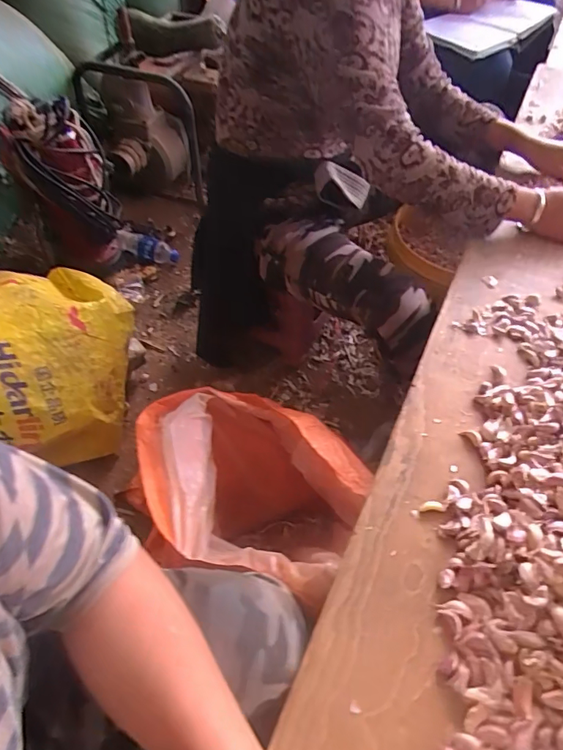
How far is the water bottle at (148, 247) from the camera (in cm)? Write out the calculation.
Edge pixels: (117, 241), (179, 256)
Actual size ≈ 19.0 cm
Size in the image = √((179 - 117)² + (256 - 241)²) = 64 px
Focal length ≈ 470 px
Distance = focal length · actual size / size in the image = 470 · 19.0 / 64 = 139.5 cm
